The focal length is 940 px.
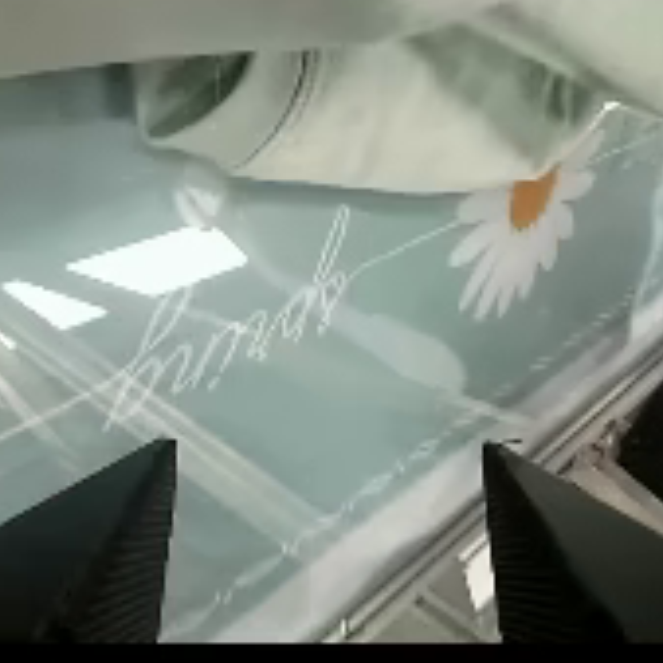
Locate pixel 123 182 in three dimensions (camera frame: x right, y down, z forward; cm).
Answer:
(-5.2, -3.7, 23.5)

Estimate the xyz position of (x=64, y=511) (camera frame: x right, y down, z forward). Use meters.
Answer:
(-0.027, 0.018, 0.096)

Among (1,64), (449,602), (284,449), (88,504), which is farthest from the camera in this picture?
(449,602)

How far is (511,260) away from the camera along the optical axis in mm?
424

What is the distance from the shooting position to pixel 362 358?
1.180ft

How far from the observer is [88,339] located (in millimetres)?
247

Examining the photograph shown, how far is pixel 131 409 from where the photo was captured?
0.272 metres

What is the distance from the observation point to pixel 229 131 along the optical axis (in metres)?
0.256

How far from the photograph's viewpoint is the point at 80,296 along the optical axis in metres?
0.239

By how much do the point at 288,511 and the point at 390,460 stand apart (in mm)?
66

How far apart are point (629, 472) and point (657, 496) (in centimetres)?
2.3

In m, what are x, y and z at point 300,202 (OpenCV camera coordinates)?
(-0.010, -0.040, 0.293)

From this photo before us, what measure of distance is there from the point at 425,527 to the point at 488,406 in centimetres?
6.9

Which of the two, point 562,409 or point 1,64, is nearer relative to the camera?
point 1,64

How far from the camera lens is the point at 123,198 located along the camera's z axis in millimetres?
237

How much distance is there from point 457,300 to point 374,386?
56 mm

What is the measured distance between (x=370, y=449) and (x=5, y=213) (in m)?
0.216

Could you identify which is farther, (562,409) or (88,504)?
(562,409)

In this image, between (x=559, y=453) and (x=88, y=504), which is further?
(x=559, y=453)

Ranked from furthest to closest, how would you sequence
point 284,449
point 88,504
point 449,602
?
point 449,602 → point 284,449 → point 88,504

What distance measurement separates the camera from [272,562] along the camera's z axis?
14.54 inches

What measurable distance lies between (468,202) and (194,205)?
0.486 feet

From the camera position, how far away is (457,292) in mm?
396
